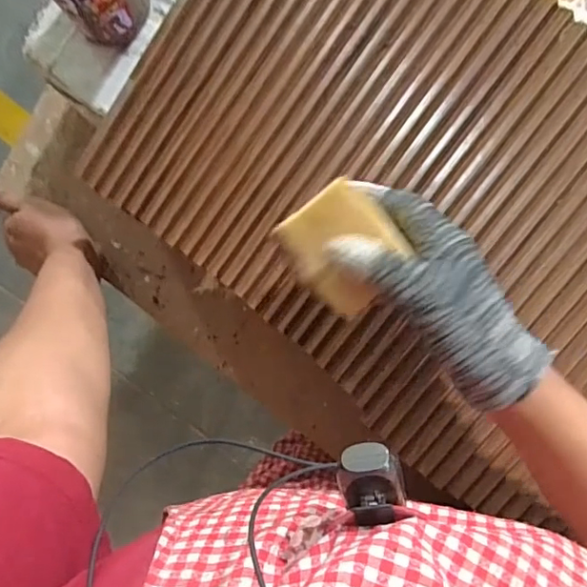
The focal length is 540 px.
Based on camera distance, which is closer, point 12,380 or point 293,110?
point 12,380

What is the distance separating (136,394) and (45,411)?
117.0cm

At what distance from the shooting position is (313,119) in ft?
1.433

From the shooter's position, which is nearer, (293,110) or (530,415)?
(530,415)

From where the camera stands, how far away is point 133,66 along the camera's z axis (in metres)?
0.478

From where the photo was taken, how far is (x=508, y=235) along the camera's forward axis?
39.6cm

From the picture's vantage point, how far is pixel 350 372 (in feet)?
1.328

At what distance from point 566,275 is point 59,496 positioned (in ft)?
1.165

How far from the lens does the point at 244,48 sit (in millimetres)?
456

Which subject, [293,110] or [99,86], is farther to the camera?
[99,86]

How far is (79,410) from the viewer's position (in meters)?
0.340

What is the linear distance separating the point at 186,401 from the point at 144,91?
1.061m

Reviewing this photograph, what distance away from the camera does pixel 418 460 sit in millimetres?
382

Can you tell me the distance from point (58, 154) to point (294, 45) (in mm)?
294

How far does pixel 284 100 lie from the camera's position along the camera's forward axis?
0.443 m

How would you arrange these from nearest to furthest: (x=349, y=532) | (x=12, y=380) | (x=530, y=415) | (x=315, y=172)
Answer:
1. (x=349, y=532)
2. (x=530, y=415)
3. (x=12, y=380)
4. (x=315, y=172)

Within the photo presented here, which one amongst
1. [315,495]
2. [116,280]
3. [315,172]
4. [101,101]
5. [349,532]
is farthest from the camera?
[116,280]

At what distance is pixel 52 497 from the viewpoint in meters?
0.264

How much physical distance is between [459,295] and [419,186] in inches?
5.74

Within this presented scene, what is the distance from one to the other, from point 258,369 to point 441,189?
0.782 ft

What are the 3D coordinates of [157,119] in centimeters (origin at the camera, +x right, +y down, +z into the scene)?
(-10.5, -12.7, 46.2)

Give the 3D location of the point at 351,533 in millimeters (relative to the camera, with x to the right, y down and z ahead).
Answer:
(24, 100, 206)

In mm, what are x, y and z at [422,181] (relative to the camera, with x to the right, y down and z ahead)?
(96, -76, 416)
